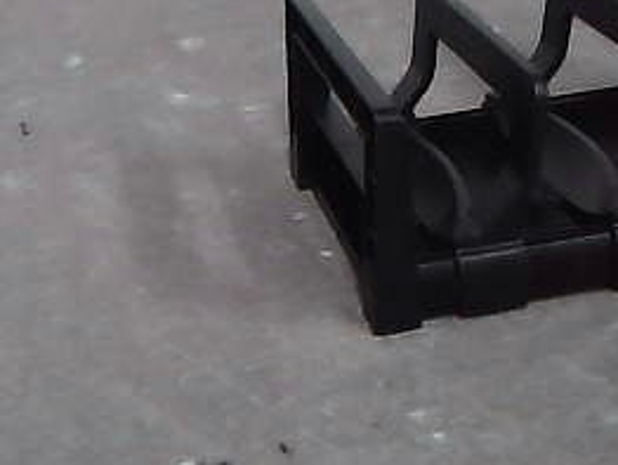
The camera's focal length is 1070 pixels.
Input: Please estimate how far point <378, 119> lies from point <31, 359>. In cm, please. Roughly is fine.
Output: 14
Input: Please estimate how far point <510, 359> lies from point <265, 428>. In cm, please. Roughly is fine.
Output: 8
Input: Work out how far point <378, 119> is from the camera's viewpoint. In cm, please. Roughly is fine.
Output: 32
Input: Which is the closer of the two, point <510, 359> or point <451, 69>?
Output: point <510, 359>
